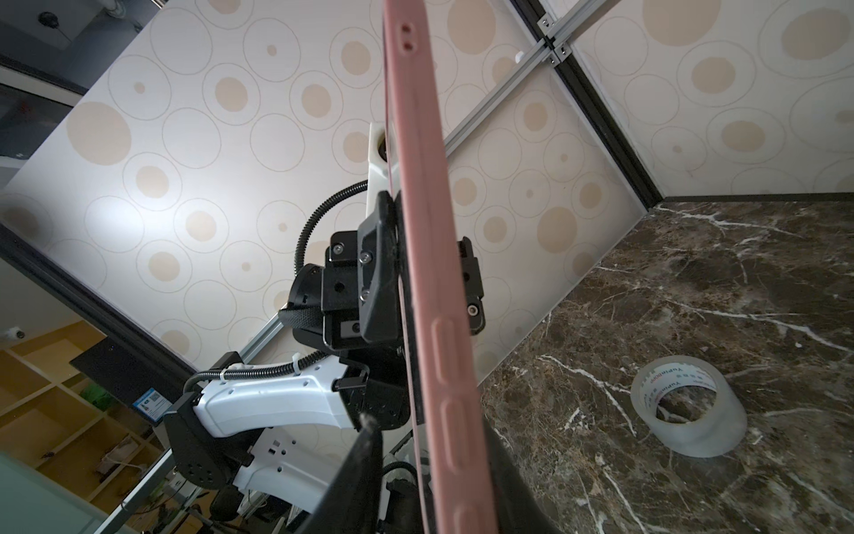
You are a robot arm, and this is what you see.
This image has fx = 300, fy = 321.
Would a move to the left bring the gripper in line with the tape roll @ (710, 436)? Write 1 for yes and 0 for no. 0
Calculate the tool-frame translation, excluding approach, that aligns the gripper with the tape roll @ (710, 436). right by 30.3 centimetres / down by 20.7 centimetres
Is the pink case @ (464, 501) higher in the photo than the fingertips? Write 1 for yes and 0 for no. 0
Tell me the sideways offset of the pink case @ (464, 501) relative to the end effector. right by 0.7 centimetres
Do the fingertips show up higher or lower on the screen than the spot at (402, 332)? lower
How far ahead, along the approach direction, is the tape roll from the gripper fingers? approximately 14.9 centimetres
